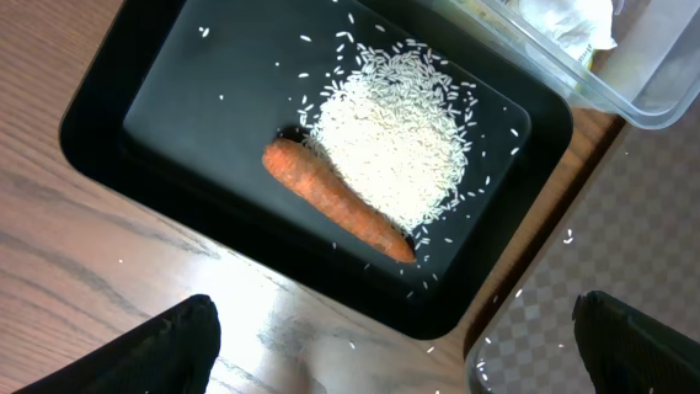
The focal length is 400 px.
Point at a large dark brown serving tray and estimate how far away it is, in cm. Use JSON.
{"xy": [163, 140], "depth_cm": 26.8}
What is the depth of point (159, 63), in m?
0.26
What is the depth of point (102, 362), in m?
0.06
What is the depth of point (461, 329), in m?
0.32
